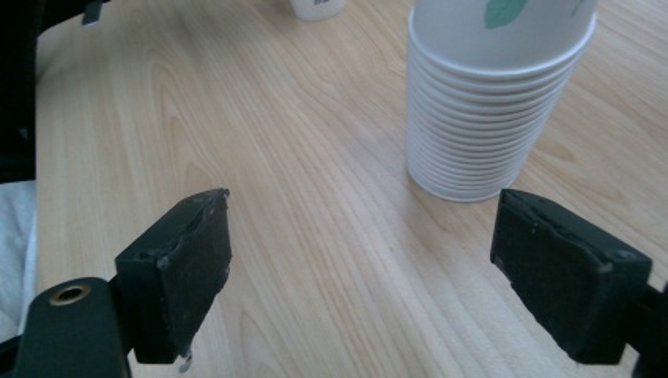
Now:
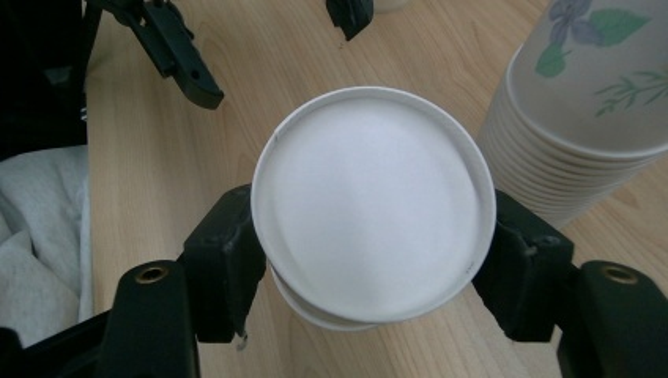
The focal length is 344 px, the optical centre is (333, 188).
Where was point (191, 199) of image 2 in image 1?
[140, 211]
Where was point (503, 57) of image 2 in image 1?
hidden
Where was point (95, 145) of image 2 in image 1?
[43, 173]
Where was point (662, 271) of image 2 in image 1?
[604, 217]
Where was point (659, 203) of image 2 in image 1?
[593, 155]
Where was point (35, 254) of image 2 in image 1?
out of view
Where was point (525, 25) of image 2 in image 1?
hidden
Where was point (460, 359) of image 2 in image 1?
[417, 332]
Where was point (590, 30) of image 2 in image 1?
out of view
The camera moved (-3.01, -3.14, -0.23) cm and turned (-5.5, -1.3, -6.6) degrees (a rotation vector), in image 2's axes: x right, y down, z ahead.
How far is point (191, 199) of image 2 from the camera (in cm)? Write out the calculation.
Match in image 1: (140, 211)
Lens distortion: small
Corrected for the turn = (140, 211) rotated by (5.5, 1.3, 6.6) degrees = (150, 156)
Shift in y = 156 - 199 = -43 px
Pixels from centre = 156 - 188 = -32 px
Depth = (focal length * move down - pixels from centre * move ahead) / shift = (344 * (-3.14) - (-32) * (-0.23)) / (-43) = (-1080.16 - 7.36) / (-43) = -1087.52 / (-43) = 25.3 cm
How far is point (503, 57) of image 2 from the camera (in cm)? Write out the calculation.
Match in image 1: hidden, so can't triangulate
Depth by eye ~ 27.7 cm
